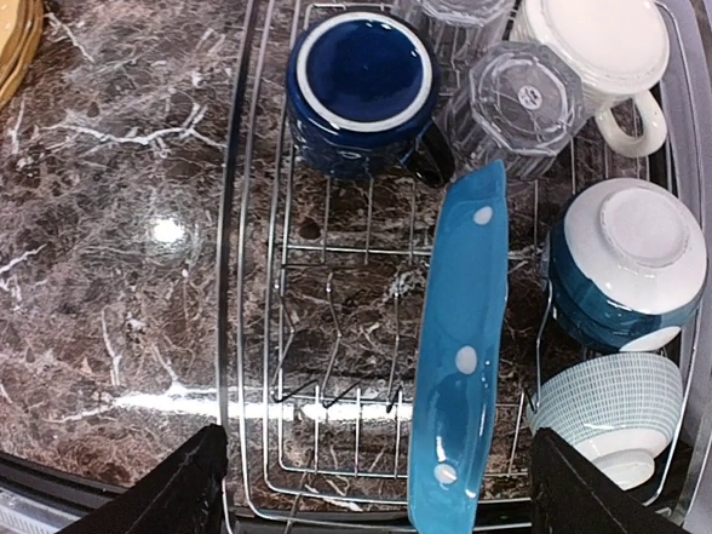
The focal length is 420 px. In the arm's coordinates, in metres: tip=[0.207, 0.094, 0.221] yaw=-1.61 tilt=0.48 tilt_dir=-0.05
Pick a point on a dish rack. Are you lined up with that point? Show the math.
Dish rack: pixel (323, 306)
Going straight down, the gripper lands at: (376, 324)
Error right in the picture ≈ -0.041 m
Error up in the picture ≈ 0.012 m
Picture right, in the arm's axes = (cos(yaw), sin(yaw)) = (cos(-1.61), sin(-1.61)) = (-0.039, -0.999)
Picture up, in the arm's axes = (-sin(yaw), cos(yaw)) = (0.999, -0.039)
Move = error right × picture right + error up × picture up = -0.041 × (-0.039, -0.999) + 0.012 × (0.999, -0.039) = (0.014, 0.040) m
Goal = tip + move = (0.207, 0.094) + (0.014, 0.040) = (0.221, 0.134) m
Distance to move = √(0.014² + 0.040²) = 0.042 m
Lined up (within 0.02 m)? 0.042 ≥ 0.02, so no
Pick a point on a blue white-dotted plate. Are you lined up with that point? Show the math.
Blue white-dotted plate: pixel (453, 419)
Going straight down, the gripper lands at: (376, 324)
Error right in the picture ≈ 0.022 m
Error up in the picture ≈ 0.002 m
Picture right, in the arm's axes = (cos(yaw), sin(yaw)) = (cos(-1.61), sin(-1.61)) = (-0.039, -0.999)
Picture up, in the arm's axes = (-sin(yaw), cos(yaw)) = (0.999, -0.039)
Move = error right × picture right + error up × picture up = 0.022 × (-0.039, -0.999) + 0.002 × (0.999, -0.039) = (0.001, -0.022) m
Goal = tip + move = (0.207, 0.094) + (0.001, -0.022) = (0.208, 0.072) m
Distance to move = √(0.001² + (-0.022)²) = 0.022 m
Lined up (within 0.02 m)? 0.022 ≥ 0.02, so no
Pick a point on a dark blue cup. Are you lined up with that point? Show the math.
Dark blue cup: pixel (361, 79)
Going straight down, the gripper lands at: (376, 324)
Error right in the picture ≈ -0.007 m
Error up in the picture ≈ 0.140 m
Picture right, in the arm's axes = (cos(yaw), sin(yaw)) = (cos(-1.61), sin(-1.61)) = (-0.039, -0.999)
Picture up, in the arm's axes = (-sin(yaw), cos(yaw)) = (0.999, -0.039)
Move = error right × picture right + error up × picture up = -0.007 × (-0.039, -0.999) + 0.140 × (0.999, -0.039) = (0.140, 0.002) m
Goal = tip + move = (0.207, 0.094) + (0.140, 0.002) = (0.347, 0.096) m
Distance to move = √(0.140² + 0.002²) = 0.140 m
Lined up (within 0.02 m)? 0.140 ≥ 0.02, so no
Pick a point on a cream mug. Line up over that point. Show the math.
Cream mug: pixel (585, 10)
Going straight down, the gripper lands at: (376, 324)
Error right in the picture ≈ 0.125 m
Error up in the picture ≈ 0.193 m
Picture right, in the arm's axes = (cos(yaw), sin(yaw)) = (cos(-1.61), sin(-1.61)) = (-0.039, -0.999)
Picture up, in the arm's axes = (-sin(yaw), cos(yaw)) = (0.999, -0.039)
Move = error right × picture right + error up × picture up = 0.125 × (-0.039, -0.999) + 0.193 × (0.999, -0.039) = (0.188, -0.132) m
Goal = tip + move = (0.207, 0.094) + (0.188, -0.132) = (0.395, -0.038) m
Distance to move = √(0.188² + (-0.132)²) = 0.230 m
Lined up to begin with (within 0.02 m)? 0.230 ≥ 0.02, so no
